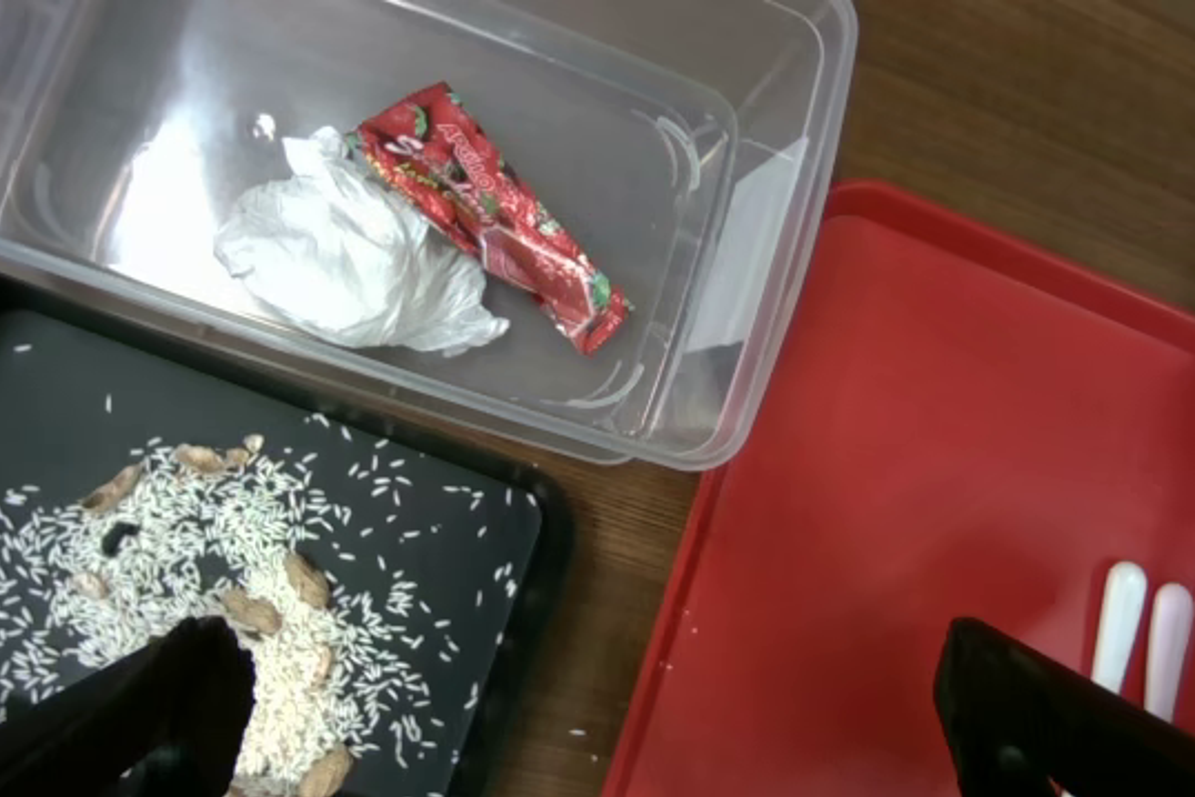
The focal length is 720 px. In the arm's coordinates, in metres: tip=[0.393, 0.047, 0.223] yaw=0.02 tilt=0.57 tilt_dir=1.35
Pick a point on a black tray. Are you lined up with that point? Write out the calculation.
Black tray: pixel (516, 522)
Spot straight below the gripper: (511, 525)
Gap right in the picture ~ 0.002 m
Gap up in the picture ~ 0.001 m
Picture right, in the arm's axes = (cos(yaw), sin(yaw)) = (cos(0.02), sin(0.02)) = (1.000, 0.020)
Picture up, in the arm's axes = (-sin(yaw), cos(yaw)) = (-0.020, 1.000)
Move = gap right * picture right + gap up * picture up = 0.002 * (1.000, 0.020) + 0.001 * (-0.020, 1.000) = (0.002, 0.001) m
New position = tip + move = (0.393, 0.047) + (0.002, 0.001) = (0.395, 0.048) m
Distance to move = sqrt(0.002**2 + 0.001**2) = 0.002 m
Lined up (within 0.02 m)? 0.002 < 0.02, so yes
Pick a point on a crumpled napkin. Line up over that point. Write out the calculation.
Crumpled napkin: pixel (363, 265)
Spot straight below the gripper: (511, 525)
Gap right in the picture ~ -0.062 m
Gap up in the picture ~ 0.103 m
Picture right, in the arm's axes = (cos(yaw), sin(yaw)) = (cos(0.02), sin(0.02)) = (1.000, 0.020)
Picture up, in the arm's axes = (-sin(yaw), cos(yaw)) = (-0.020, 1.000)
Move = gap right * picture right + gap up * picture up = -0.062 * (1.000, 0.020) + 0.103 * (-0.020, 1.000) = (-0.064, 0.102) m
New position = tip + move = (0.393, 0.047) + (-0.064, 0.102) = (0.329, 0.149) m
Distance to move = sqrt((-0.064)**2 + 0.102**2) = 0.120 m
Lined up before the move (within 0.02 m)? 0.120 >= 0.02, so no
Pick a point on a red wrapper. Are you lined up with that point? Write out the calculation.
Red wrapper: pixel (494, 212)
Spot straight below the gripper: (511, 525)
Gap right in the picture ~ -0.012 m
Gap up in the picture ~ 0.137 m
Picture right, in the arm's axes = (cos(yaw), sin(yaw)) = (cos(0.02), sin(0.02)) = (1.000, 0.020)
Picture up, in the arm's axes = (-sin(yaw), cos(yaw)) = (-0.020, 1.000)
Move = gap right * picture right + gap up * picture up = -0.012 * (1.000, 0.020) + 0.137 * (-0.020, 1.000) = (-0.015, 0.137) m
New position = tip + move = (0.393, 0.047) + (-0.015, 0.137) = (0.378, 0.184) m
Distance to move = sqrt((-0.015)**2 + 0.137**2) = 0.138 m
Lined up (within 0.02 m)? 0.138 >= 0.02, so no
